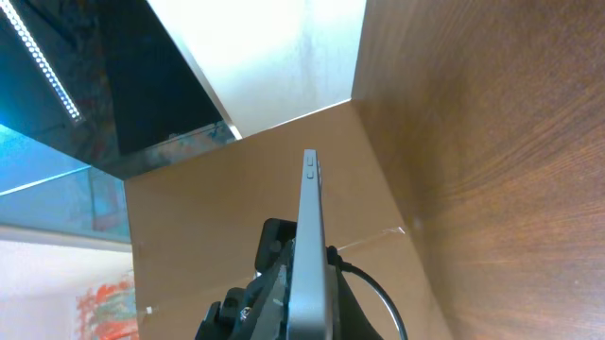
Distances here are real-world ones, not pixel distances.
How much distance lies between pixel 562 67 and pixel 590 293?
8.92 inches

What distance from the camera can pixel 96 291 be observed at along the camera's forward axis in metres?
1.356

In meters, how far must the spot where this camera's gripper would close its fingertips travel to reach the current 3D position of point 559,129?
0.313

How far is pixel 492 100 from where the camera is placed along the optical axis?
0.353 metres

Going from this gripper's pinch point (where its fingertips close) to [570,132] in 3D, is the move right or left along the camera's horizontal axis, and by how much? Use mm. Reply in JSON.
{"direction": "right", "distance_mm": 242}

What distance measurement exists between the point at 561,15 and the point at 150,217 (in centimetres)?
98.0

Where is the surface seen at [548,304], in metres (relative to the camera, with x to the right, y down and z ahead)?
(0.302, 0.164, 0.368)

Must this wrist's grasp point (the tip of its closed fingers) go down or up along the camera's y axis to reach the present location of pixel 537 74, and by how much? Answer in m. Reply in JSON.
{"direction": "up", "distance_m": 0.125}

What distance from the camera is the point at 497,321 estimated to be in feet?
1.635

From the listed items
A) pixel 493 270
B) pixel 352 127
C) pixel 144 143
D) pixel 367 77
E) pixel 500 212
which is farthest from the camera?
pixel 144 143

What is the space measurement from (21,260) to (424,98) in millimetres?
1383

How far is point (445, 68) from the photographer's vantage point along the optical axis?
1.388ft

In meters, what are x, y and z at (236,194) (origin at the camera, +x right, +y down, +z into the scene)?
(-0.185, 0.073, 0.905)

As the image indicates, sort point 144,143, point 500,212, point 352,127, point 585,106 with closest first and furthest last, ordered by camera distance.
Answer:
point 585,106 → point 500,212 → point 352,127 → point 144,143

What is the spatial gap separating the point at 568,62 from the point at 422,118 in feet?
0.929

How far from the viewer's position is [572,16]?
0.240m

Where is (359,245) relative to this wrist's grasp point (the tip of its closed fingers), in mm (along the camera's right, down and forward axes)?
(160, 167, 724)

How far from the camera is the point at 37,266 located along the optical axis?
3.697 feet

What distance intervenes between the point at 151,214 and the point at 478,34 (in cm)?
91.7

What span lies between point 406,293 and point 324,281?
0.802 m

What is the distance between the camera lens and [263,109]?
85.5cm

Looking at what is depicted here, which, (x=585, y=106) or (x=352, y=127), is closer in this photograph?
(x=585, y=106)

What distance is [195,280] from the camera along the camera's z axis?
2.777ft

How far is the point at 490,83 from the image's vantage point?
13.76 inches

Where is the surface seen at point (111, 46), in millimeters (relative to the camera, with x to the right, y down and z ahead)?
(-516, -336, 832)

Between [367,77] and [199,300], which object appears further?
[199,300]

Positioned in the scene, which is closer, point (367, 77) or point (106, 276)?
point (367, 77)
